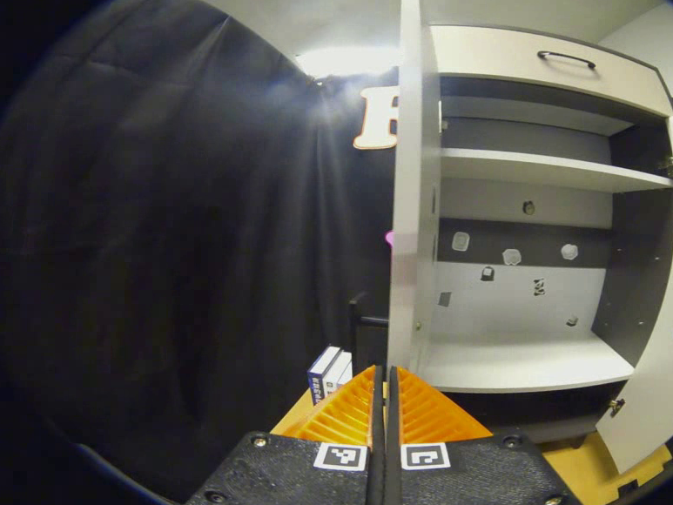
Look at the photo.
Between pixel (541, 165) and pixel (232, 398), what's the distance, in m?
1.003m
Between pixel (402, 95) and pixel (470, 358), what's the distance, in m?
0.607m
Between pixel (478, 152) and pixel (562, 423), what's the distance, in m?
0.759m
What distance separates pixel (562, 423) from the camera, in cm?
39.3cm
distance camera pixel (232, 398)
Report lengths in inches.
27.9in
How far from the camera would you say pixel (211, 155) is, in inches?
24.4in
